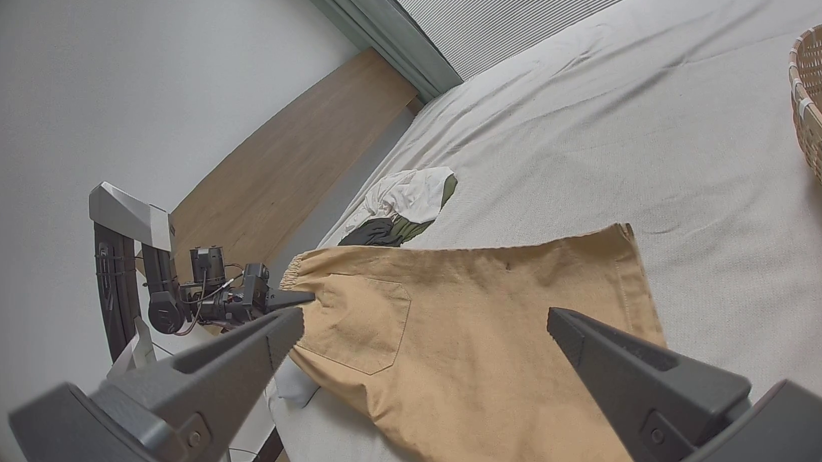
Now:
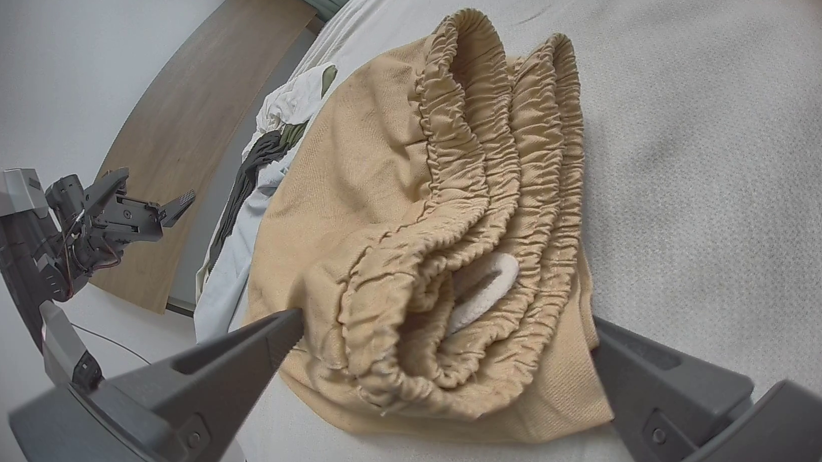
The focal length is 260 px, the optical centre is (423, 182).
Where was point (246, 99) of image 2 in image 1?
[345, 163]
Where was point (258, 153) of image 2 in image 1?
[369, 236]
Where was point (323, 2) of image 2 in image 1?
[425, 85]
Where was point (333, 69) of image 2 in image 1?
[454, 179]
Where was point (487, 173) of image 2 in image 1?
hidden
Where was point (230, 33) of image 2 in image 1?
[340, 98]
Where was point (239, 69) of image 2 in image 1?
[343, 134]
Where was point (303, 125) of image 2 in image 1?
[420, 227]
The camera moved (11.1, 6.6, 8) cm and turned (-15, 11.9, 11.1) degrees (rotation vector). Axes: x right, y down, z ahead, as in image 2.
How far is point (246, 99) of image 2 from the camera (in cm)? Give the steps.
Match in image 1: (345, 163)
Lens distortion: too large to triangulate
Estimated depth ≈ 89.8 cm
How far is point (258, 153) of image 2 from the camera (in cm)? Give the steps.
Match in image 1: (369, 236)
Lens distortion: too large to triangulate
Estimated depth ≈ 46.7 cm
